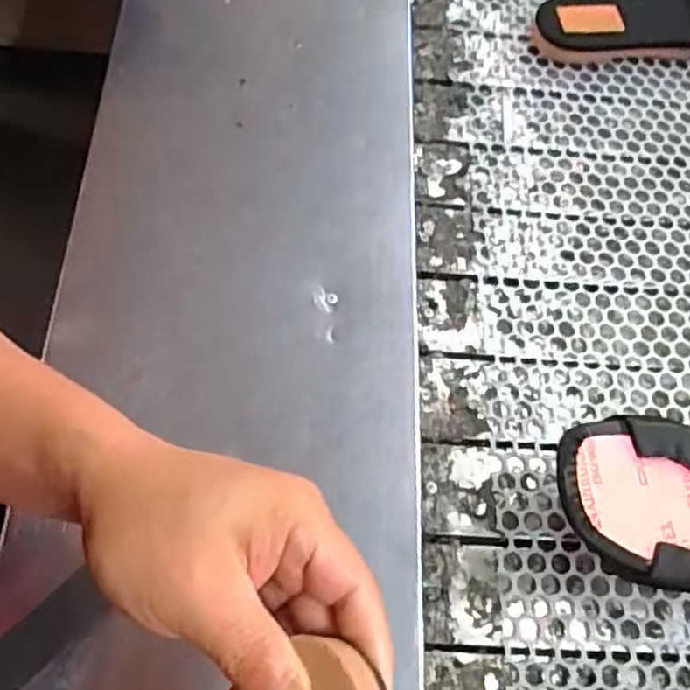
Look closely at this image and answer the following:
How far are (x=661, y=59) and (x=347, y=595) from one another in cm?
59.5

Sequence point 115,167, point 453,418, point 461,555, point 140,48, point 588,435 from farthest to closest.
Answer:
point 140,48 > point 115,167 > point 453,418 > point 461,555 > point 588,435

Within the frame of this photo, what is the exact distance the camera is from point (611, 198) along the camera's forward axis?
568 mm

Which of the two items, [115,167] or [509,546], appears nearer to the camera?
[509,546]

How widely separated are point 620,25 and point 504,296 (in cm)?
30.3

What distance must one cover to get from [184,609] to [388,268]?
1.016ft

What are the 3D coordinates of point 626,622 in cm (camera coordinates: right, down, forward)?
(17.1, 16.8, 40.0)

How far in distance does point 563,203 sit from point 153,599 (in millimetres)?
457

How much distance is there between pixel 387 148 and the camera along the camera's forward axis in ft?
1.75

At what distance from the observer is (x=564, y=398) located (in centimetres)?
47.7

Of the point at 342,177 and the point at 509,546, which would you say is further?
the point at 342,177

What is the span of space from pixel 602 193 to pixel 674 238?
0.220 feet

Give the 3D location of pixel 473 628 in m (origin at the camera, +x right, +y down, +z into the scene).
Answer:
(0.077, 0.170, 0.397)

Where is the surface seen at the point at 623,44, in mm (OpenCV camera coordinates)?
(248, -263, 641)

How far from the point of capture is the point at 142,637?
0.37m

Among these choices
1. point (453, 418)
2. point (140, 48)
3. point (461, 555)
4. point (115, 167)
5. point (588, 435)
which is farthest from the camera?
point (140, 48)

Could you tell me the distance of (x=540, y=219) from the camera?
0.55m

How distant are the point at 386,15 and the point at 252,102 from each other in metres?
0.14

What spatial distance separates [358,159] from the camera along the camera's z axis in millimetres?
531

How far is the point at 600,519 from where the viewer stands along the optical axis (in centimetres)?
35.9

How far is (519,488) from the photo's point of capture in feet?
1.45

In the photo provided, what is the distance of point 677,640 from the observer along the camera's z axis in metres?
0.40

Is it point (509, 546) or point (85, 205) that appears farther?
point (85, 205)
